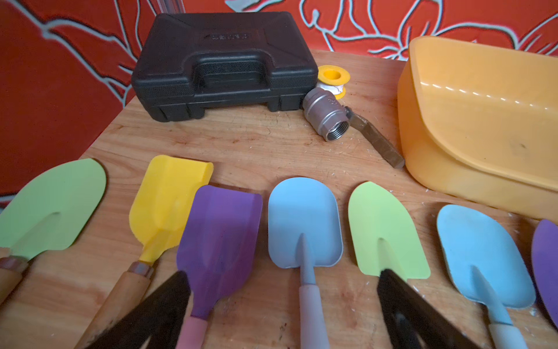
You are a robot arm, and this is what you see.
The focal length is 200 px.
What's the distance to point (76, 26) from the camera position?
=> Roughly 10.0 in.
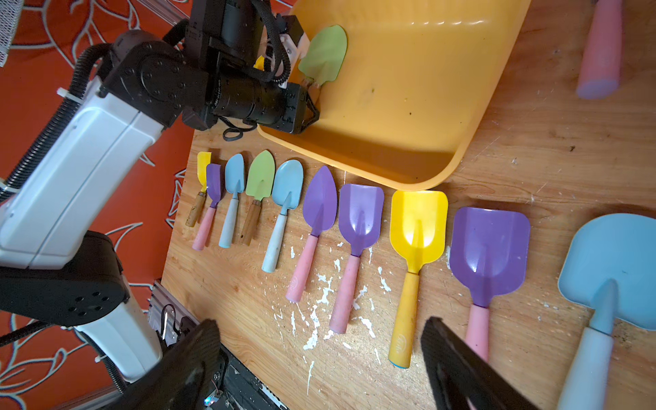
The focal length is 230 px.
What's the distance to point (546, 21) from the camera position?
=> Roughly 10.4 in.
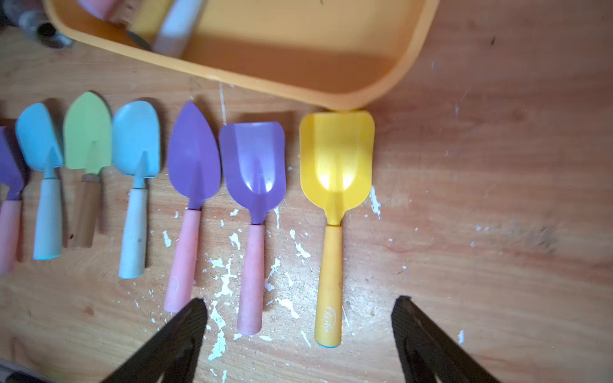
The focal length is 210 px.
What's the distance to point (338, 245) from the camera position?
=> Roughly 8.2 in.
